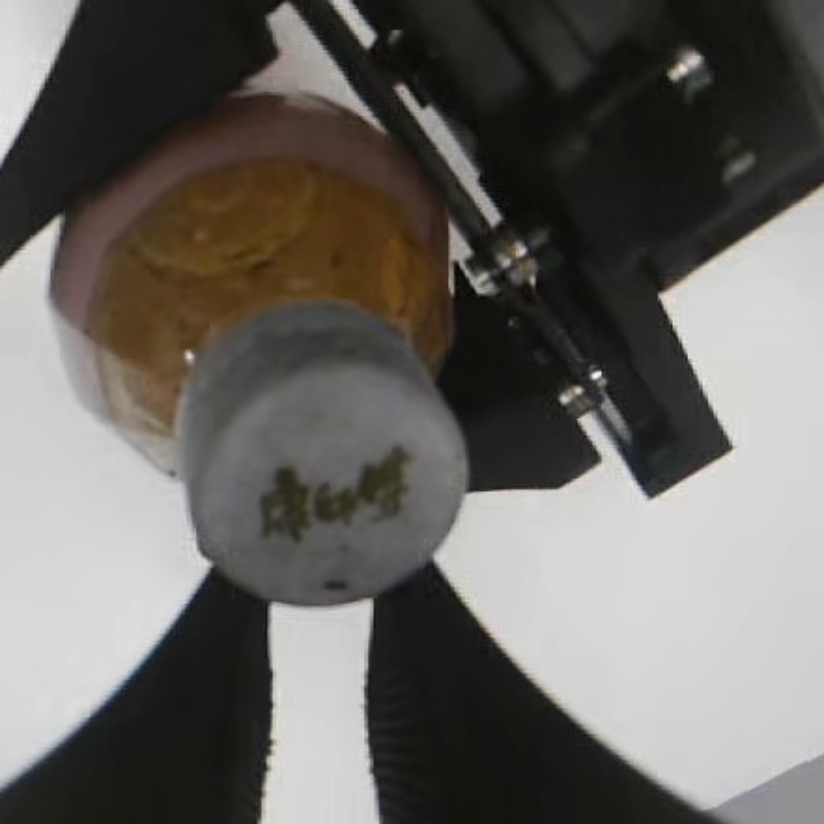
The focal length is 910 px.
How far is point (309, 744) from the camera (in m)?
0.414
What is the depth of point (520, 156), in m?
0.117
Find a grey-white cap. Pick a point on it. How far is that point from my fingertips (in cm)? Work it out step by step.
Where the fingertips would meet: at (325, 606), depth ≈ 12.1 cm
Grey-white cap: at (322, 477), depth ≈ 8.9 cm
Ahead = object depth − fingertip depth = 8.9 − 12.1 = -3.2 cm
Right of the fingertips ≈ 0.0 cm
Down from the fingertips ≈ -1.9 cm
Distance = √(ahead² + right² + down²) = √((-3.2)² + 0.0² + (-1.9)²) = 3.7 cm
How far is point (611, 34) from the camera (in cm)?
10.9
